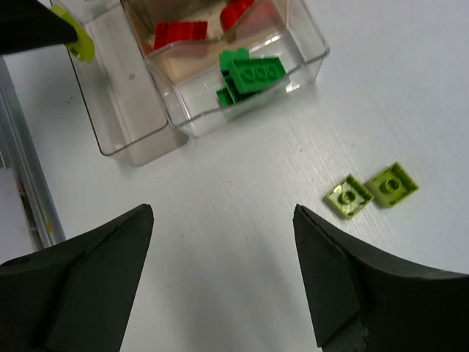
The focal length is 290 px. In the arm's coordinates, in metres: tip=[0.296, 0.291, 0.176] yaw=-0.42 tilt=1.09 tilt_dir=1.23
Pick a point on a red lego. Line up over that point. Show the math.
Red lego: at (168, 32)
Going straight down, the gripper lands at: (253, 225)
Gap right in the image ~ -0.094 m
Gap up in the image ~ 0.222 m
Image right, in the arm's axes = (cos(yaw), sin(yaw)) = (cos(-0.42), sin(-0.42)) = (0.913, -0.408)
Image up, in the arm's axes = (-sin(yaw), cos(yaw)) = (0.408, 0.913)
Move = gap right * image right + gap up * image up = -0.094 * (0.913, -0.408) + 0.222 * (0.408, 0.913) = (0.005, 0.241) m
Goal = tip + move = (0.296, 0.291) + (0.005, 0.241) = (0.301, 0.532) m
Length of the move = sqrt(0.005**2 + 0.241**2) = 0.241 m
Lined up before moving (within 0.02 m)? 0.241 >= 0.02, so no
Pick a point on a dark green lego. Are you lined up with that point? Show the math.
Dark green lego: at (254, 75)
Going straight down, the gripper lands at: (253, 225)
Gap right in the image ~ 0.008 m
Gap up in the image ~ 0.142 m
Image right, in the arm's axes = (cos(yaw), sin(yaw)) = (cos(-0.42), sin(-0.42)) = (0.913, -0.408)
Image up, in the arm's axes = (-sin(yaw), cos(yaw)) = (0.408, 0.913)
Move = gap right * image right + gap up * image up = 0.008 * (0.913, -0.408) + 0.142 * (0.408, 0.913) = (0.065, 0.126) m
Goal = tip + move = (0.296, 0.291) + (0.065, 0.126) = (0.361, 0.417) m
Length of the move = sqrt(0.065**2 + 0.126**2) = 0.142 m
Lined up (within 0.02 m)? 0.142 >= 0.02, so no
